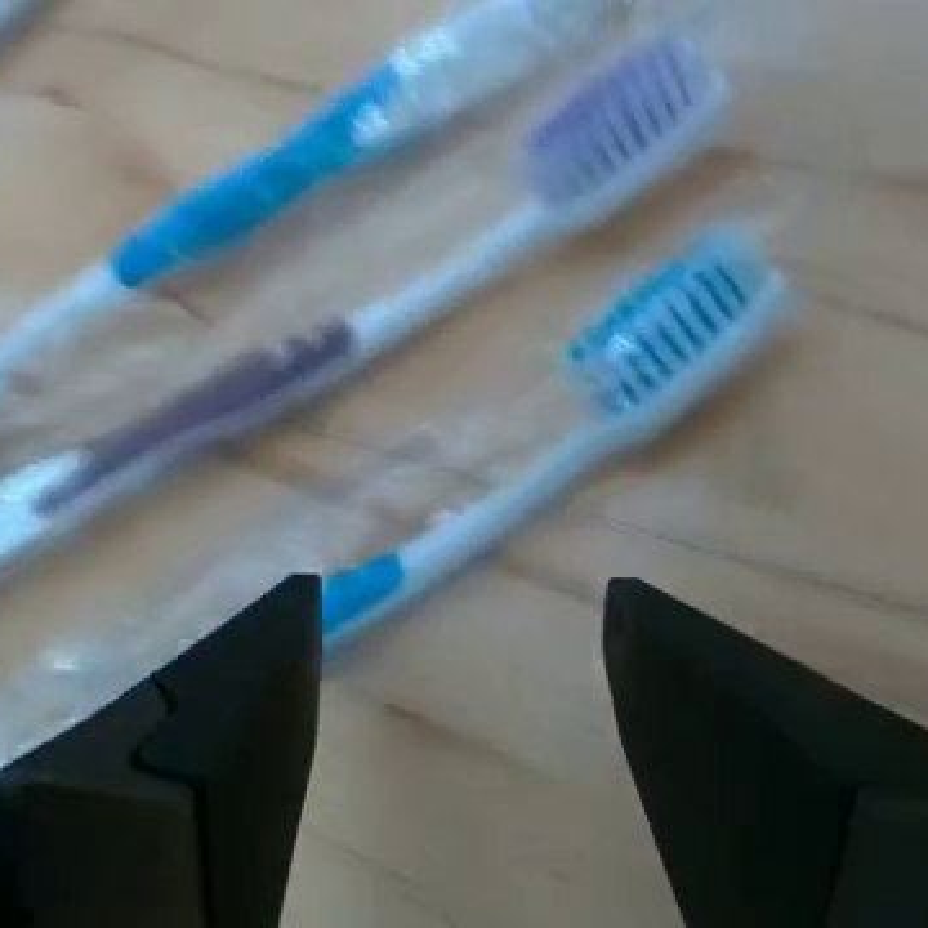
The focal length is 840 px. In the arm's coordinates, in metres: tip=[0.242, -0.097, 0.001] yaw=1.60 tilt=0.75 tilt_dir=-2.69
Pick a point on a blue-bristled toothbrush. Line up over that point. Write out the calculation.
Blue-bristled toothbrush: pixel (697, 318)
Where the gripper would land: (491, 621)
Offset right in the picture ≈ 0.032 m
Offset up in the picture ≈ 0.038 m
Picture right, in the arm's axes = (cos(yaw), sin(yaw)) = (cos(1.60), sin(1.60)) = (-0.029, 1.000)
Picture up, in the arm's axes = (-sin(yaw), cos(yaw)) = (-1.000, -0.029)
Move = offset right · picture right + offset up · picture up = 0.032 · (-0.029, 1.000) + 0.038 · (-1.000, -0.029) = (-0.039, 0.031) m
Target = tip + move = (0.242, -0.097) + (-0.039, 0.031) = (0.203, -0.066) m
Length of the move = √((-0.039)² + 0.031²) = 0.050 m
Lined up already (within 0.02 m)? 0.050 ≥ 0.02, so no
